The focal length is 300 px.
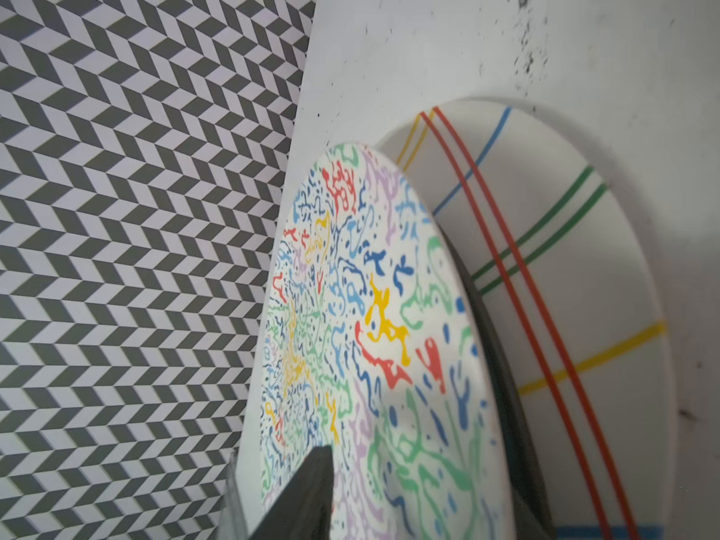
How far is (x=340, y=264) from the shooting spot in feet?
0.471

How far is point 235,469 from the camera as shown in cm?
44.5

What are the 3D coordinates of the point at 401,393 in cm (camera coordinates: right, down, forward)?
(1.4, 3.8, 9.8)

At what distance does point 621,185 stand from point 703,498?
0.259 feet

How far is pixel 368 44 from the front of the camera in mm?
270

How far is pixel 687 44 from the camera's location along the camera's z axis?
0.271 feet

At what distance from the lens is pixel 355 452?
0.119 meters

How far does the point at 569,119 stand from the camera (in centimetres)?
10.5

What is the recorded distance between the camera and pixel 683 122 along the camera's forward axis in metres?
0.080

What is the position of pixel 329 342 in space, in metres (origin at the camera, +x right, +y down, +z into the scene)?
(-0.015, 0.034, 0.151)

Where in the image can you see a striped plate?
(578, 280)

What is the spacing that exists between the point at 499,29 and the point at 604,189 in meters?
0.097

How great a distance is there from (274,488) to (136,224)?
1.190ft

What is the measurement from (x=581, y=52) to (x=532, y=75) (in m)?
0.017

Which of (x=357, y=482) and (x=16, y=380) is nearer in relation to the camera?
(x=357, y=482)

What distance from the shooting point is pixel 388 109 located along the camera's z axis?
0.219m

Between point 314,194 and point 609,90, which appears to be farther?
point 314,194

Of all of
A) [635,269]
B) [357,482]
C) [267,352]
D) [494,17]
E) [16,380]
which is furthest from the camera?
[16,380]
